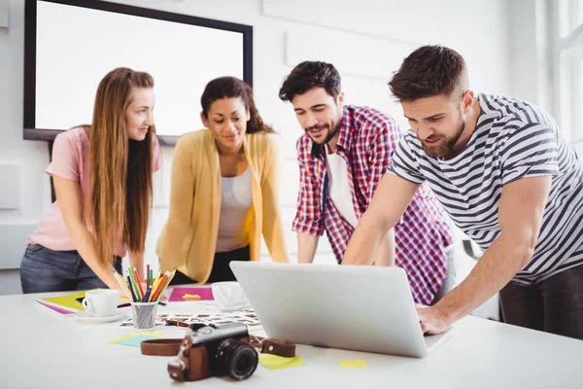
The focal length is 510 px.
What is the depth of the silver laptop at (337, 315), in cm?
90.9
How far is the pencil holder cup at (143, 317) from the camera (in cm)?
113.5
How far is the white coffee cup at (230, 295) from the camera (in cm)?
133.8
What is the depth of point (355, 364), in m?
0.867
